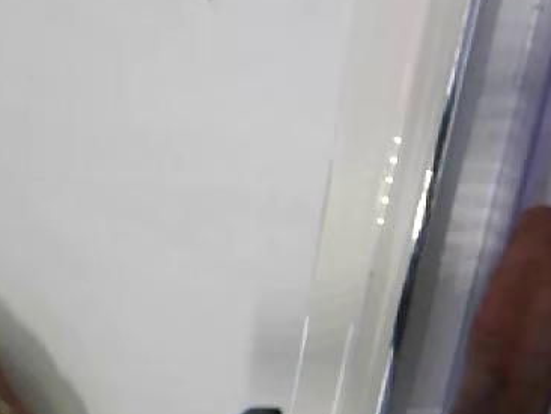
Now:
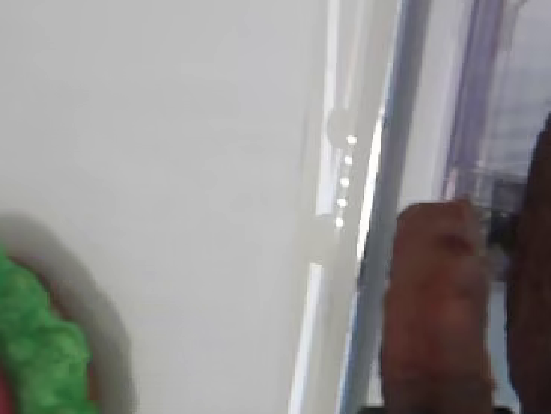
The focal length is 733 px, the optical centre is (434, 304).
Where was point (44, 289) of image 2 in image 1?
out of view
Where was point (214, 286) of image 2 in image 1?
[203, 375]
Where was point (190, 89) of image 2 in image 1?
[182, 135]
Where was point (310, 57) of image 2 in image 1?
[335, 102]
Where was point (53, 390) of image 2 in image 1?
out of view
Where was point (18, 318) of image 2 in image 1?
out of view
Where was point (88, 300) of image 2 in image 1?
[46, 386]
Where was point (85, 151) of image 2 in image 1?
[47, 206]
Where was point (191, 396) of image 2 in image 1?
out of view
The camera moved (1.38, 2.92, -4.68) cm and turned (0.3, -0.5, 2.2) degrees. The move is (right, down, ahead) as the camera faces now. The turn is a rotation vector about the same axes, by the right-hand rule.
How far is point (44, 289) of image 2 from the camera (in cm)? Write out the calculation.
Match in image 1: out of view, so can't triangulate
Estimated depth ≈ 22.8 cm
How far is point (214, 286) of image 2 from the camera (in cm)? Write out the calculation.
Match in image 1: (203, 375)
Lens distortion: small
Corrected for the turn = (203, 375) rotated by (-0.3, 0.5, -2.2) degrees = (213, 387)
Disparity in y = 387 - 286 = 101 px
Pixels from centre = 387 - 304 = 83 px
Depth = (focal length · move down - pixels from centre · move ahead) / disparity = (733 · 2.92 - 83 · (-4.68)) / 101 = (2140.36 - (-388.44)) / 101 = 2528.8 / 101 = 25.0 cm
